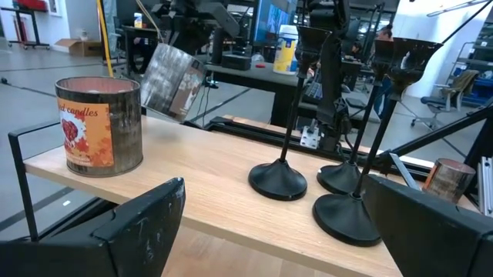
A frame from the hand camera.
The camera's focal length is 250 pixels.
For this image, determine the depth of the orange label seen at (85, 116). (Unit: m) roughly 0.224 m
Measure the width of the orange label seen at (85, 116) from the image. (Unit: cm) roughly 4.3 cm
